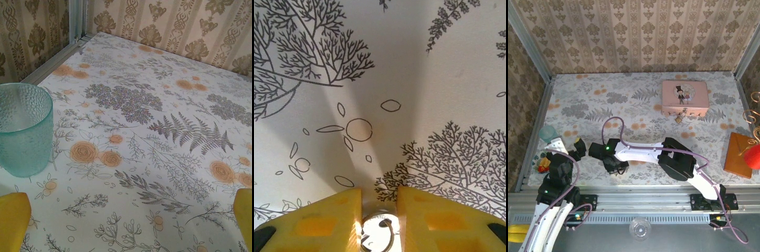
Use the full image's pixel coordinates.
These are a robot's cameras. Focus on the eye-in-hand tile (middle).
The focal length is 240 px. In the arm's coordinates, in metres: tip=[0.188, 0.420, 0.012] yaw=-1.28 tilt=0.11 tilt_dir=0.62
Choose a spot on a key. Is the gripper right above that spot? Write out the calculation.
Key: pixel (378, 236)
Spot straight below the gripper: (381, 199)
Offset right in the picture: about -0.001 m
Offset up in the picture: about -0.018 m
Picture right, in the arm's axes = (cos(yaw), sin(yaw)) = (cos(-1.28), sin(-1.28)) = (0.287, -0.958)
Picture up, in the arm's axes = (-sin(yaw), cos(yaw)) = (0.958, 0.287)
Move = offset right * picture right + offset up * picture up = -0.001 * (0.287, -0.958) + (-0.018) * (0.958, 0.287) = (-0.018, -0.004) m
Goal = tip + move = (0.188, 0.420) + (-0.018, -0.004) = (0.170, 0.416) m
Distance to move = sqrt((-0.018)^2 + (-0.004)^2) = 0.018 m
Lined up (within 0.02 m)? 0.018 < 0.02, so yes
